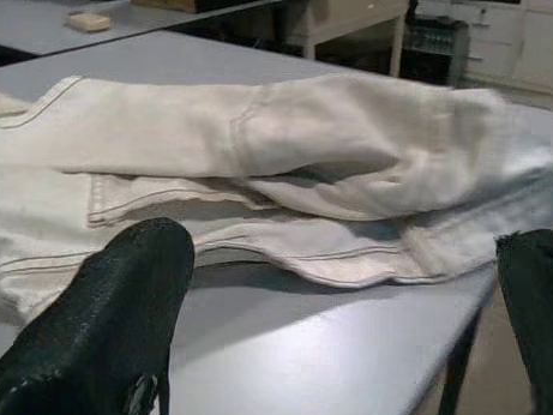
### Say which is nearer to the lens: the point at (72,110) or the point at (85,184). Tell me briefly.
The point at (85,184), it seems.

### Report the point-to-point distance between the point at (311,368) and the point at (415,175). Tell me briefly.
Close to 12.9cm.

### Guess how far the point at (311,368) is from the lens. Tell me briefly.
The point at (311,368) sits about 23.7cm away.

